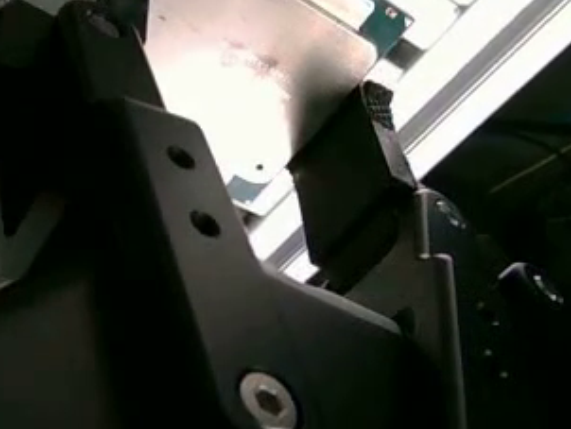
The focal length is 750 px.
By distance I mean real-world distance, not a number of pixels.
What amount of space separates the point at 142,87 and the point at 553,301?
74 millimetres

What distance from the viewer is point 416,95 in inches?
9.65

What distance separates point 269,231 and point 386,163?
13.8cm

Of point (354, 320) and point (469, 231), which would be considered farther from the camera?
point (469, 231)

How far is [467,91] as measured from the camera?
9.67 inches

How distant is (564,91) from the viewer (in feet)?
4.33

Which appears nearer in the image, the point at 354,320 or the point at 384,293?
the point at 354,320

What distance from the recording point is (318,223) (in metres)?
0.15

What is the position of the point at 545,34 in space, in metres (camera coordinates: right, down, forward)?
(0.077, -0.054, 0.236)

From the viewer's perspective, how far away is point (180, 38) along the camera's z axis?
5.73 inches

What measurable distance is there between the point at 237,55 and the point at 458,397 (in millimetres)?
86

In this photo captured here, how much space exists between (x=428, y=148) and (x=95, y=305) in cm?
19.6

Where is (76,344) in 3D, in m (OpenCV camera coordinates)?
(-0.021, 0.013, 0.072)

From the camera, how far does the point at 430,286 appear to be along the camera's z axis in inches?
4.38

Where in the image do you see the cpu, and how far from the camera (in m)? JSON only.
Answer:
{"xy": [246, 4], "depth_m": 0.146}

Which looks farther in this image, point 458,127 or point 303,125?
point 458,127

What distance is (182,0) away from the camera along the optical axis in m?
0.14

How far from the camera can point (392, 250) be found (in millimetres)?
129
